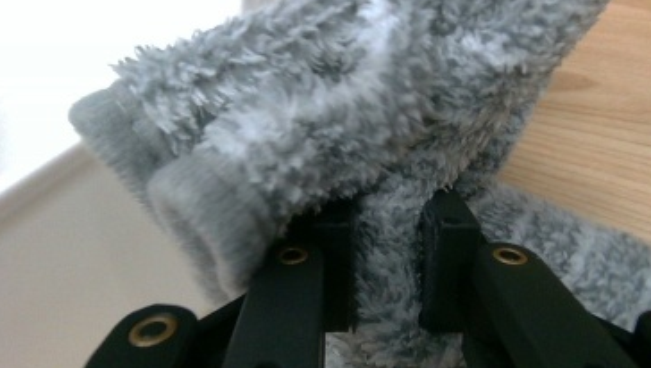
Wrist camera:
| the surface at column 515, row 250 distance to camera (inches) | 3 |
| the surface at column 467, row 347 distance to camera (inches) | 3 |
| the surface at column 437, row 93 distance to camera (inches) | 3 |
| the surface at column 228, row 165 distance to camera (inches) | 3 |
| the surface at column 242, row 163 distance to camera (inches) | 3 |
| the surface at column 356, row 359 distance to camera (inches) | 3 |
